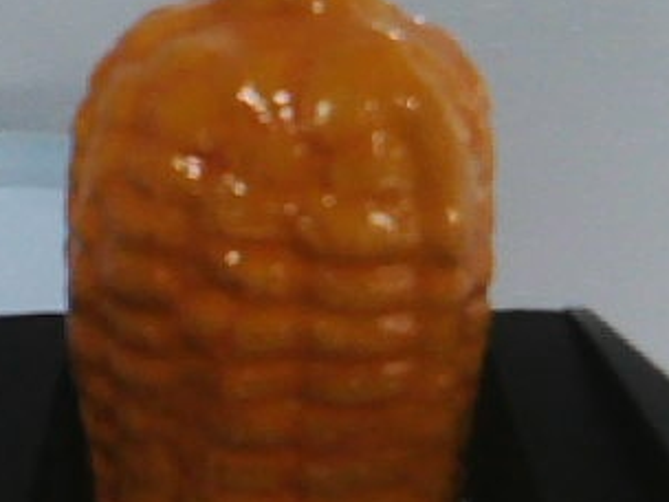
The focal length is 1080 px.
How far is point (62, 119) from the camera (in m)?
0.276
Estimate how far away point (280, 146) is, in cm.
9.3
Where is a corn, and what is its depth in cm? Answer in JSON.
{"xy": [278, 249], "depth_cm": 9.3}
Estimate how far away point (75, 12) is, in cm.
27.9
